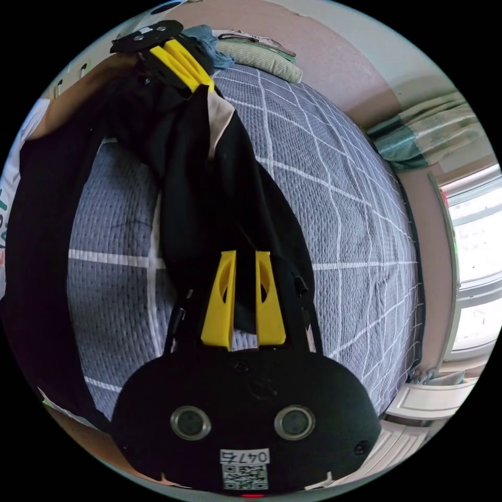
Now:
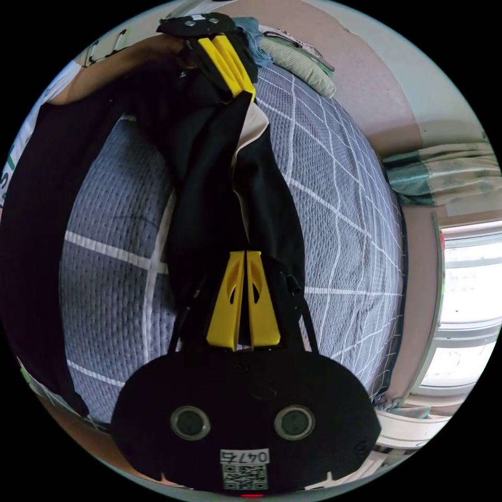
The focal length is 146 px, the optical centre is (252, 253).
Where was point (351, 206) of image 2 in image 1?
[343, 179]
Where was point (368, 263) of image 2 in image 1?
[375, 232]
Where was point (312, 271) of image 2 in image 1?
[316, 247]
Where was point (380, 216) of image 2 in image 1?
[376, 185]
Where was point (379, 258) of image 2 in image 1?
[385, 227]
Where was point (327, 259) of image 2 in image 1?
[329, 232]
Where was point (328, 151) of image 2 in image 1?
[307, 131]
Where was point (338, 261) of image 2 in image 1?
[341, 233]
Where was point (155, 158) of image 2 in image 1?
[139, 168]
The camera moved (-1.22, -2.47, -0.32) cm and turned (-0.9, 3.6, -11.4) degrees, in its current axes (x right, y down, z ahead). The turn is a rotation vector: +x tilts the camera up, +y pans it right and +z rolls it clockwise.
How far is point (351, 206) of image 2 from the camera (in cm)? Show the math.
Match in image 1: (343, 179)
Lens distortion: too large to triangulate
Estimated depth ≈ 31.6 cm
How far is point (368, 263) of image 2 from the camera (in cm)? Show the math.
Match in image 1: (375, 232)
Lens distortion: too large to triangulate
Estimated depth ≈ 35.7 cm
